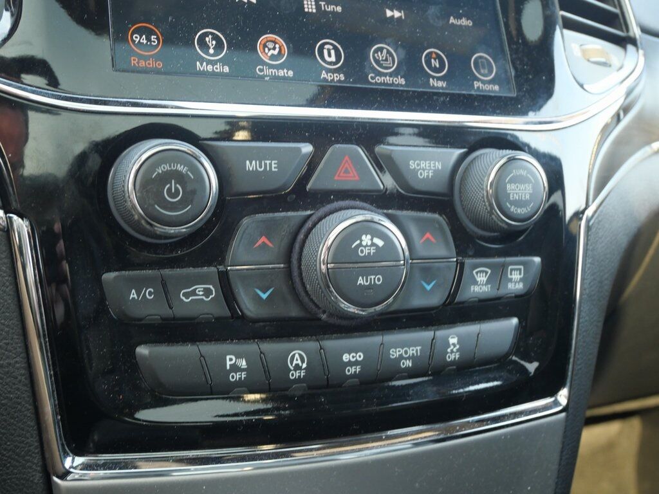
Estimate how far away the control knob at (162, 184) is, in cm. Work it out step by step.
Endpoints: (107, 190), (219, 190)
Real span ≈ 3.8 cm
Span in pixels = 219 − 107 = 112 px
Focal length ≈ 840 px
Depth = focal length × real span ÷ span in pixels = 840 × 3.8 ÷ 112 = 28.5 cm
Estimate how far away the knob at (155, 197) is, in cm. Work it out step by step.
Endpoints: (106, 190), (218, 190)
Real span ≈ 3.8 cm
Span in pixels = 218 − 106 = 112 px
Depth = focal length × real span ÷ span in pixels = 840 × 3.8 ÷ 112 = 28.5 cm
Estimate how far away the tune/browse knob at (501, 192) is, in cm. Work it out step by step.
Endpoints: (454, 191), (548, 191)
Real span ≈ 3.9 cm
Span in pixels = 548 − 454 = 94 px
Depth = focal length × real span ÷ span in pixels = 840 × 3.9 ÷ 94 = 34.9 cm
